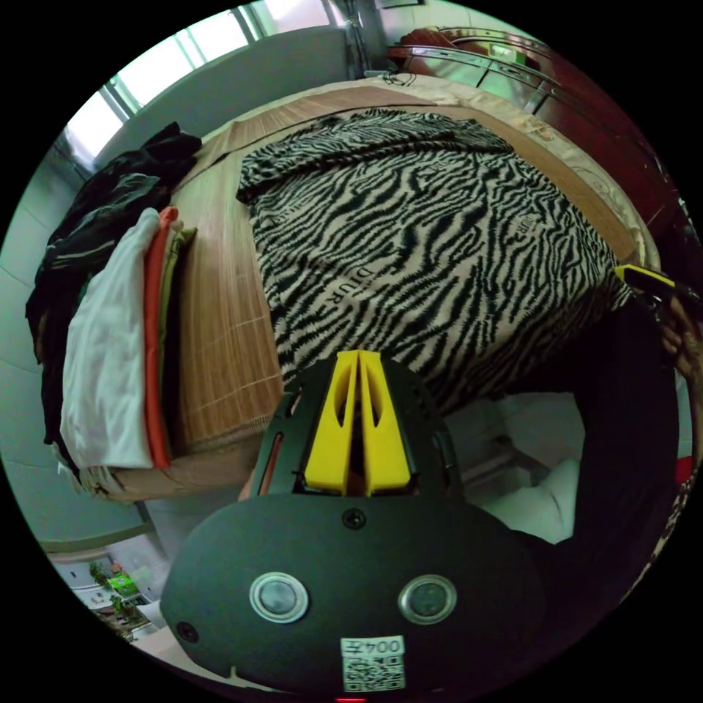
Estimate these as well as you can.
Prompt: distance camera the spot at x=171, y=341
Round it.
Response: 10 in

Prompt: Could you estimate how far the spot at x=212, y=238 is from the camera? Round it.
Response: 12 in

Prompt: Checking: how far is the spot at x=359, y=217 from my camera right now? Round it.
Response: 10 in

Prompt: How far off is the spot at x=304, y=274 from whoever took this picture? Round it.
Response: 10 in

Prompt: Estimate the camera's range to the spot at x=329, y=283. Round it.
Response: 9 in

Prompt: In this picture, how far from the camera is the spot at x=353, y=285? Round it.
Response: 9 in

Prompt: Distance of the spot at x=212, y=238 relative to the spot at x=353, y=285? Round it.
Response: 12 in

